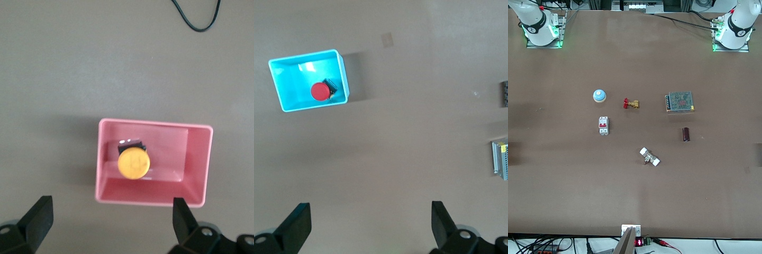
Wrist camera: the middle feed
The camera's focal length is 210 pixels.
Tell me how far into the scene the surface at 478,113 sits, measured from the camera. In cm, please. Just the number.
50.3
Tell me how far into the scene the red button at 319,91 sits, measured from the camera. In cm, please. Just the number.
42.1
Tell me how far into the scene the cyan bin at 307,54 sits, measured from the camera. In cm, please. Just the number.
41.0
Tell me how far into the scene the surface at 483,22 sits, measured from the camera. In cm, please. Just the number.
44.6
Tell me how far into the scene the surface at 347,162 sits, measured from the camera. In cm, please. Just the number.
54.8
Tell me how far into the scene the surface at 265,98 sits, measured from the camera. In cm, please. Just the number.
50.6
